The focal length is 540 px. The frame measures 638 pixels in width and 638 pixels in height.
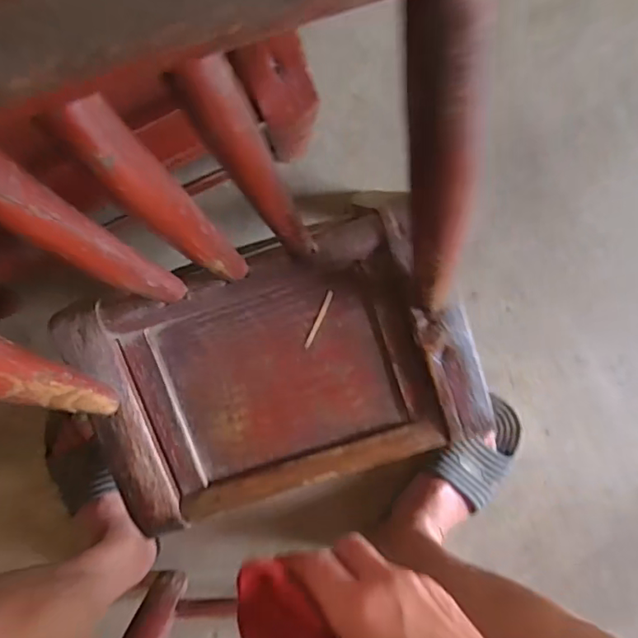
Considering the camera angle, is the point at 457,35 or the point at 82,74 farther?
the point at 457,35

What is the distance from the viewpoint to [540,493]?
76.7cm

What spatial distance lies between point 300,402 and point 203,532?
1.394 feet

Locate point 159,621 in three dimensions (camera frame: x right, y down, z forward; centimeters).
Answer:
(-20.3, 38.4, 68.5)

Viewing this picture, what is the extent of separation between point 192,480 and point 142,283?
0.238 metres

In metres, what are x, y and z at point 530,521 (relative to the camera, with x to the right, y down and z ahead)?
(0.304, 0.291, 0.775)

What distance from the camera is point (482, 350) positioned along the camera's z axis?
0.740 m

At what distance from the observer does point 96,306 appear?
47.3cm

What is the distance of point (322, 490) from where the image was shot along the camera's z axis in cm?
81.3

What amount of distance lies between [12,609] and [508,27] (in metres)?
0.790

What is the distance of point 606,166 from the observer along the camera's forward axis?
0.707 metres

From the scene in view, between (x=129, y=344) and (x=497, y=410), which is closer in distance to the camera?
(x=129, y=344)

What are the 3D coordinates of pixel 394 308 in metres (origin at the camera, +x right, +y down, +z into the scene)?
(0.067, -0.009, 0.477)

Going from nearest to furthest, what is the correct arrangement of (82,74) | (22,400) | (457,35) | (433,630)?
(82,74) → (457,35) → (433,630) → (22,400)

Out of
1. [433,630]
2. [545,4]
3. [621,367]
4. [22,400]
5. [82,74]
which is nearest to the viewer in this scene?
[82,74]

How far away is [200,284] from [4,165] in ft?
0.845

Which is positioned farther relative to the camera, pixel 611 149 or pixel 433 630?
pixel 611 149

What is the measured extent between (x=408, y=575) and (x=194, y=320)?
28.3 cm

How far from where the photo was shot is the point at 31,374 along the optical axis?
0.339 meters

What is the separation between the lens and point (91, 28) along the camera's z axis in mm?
153

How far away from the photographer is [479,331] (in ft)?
2.424

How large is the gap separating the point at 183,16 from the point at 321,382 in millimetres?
378

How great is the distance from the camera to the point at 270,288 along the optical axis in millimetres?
479
